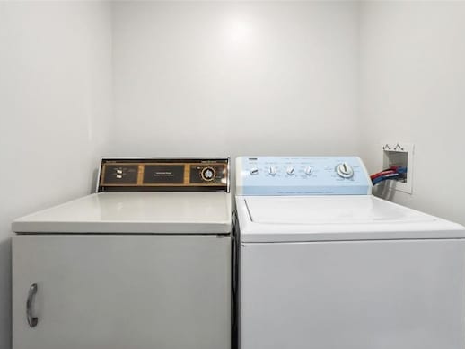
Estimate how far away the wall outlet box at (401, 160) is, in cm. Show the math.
Endpoints: (398, 142), (397, 191)
True size ≈ 19.6 cm
Size in pixels = √((398 − 397)² + (191 − 142)²) = 49 px
Focal length ≈ 380 px
Distance = focal length × true size ÷ size in pixels = 380 × 19.6 ÷ 49 = 152.0 cm
